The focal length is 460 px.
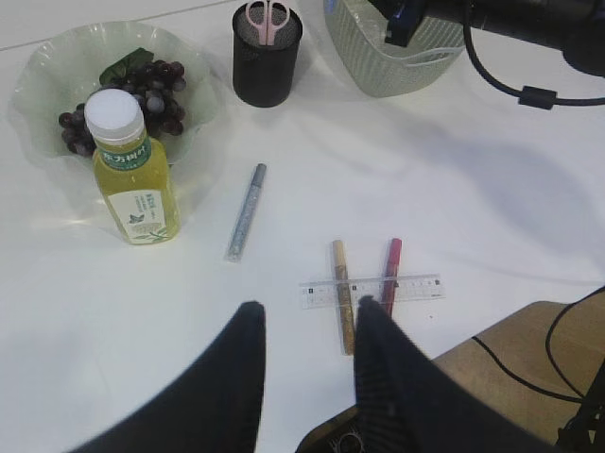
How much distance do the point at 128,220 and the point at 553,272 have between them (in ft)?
1.648

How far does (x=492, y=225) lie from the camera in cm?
59.8

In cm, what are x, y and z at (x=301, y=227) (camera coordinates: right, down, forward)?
(-0.2, 2.0, 55.4)

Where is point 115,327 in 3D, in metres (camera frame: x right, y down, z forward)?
(-0.190, 0.118, 0.475)

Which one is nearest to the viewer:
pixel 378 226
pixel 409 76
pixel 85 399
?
pixel 85 399

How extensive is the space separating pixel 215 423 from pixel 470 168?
24.33 inches

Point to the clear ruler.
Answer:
[371,292]

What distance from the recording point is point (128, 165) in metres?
0.383

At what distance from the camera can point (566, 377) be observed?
1.280 m

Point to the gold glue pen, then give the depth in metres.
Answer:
[339, 265], 0.531 metres

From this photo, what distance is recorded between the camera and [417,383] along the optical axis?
80mm

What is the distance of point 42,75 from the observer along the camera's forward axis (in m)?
0.532

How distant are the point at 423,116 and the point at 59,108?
469 mm

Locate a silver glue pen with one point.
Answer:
[247, 212]

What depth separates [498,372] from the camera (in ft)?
4.073

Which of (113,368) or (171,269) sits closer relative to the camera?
(113,368)

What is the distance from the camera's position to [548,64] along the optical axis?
0.747 metres

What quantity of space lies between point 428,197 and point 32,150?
18.95 inches

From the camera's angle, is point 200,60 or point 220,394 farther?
point 200,60

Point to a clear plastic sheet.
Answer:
(430, 58)

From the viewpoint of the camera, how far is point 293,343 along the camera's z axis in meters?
0.495
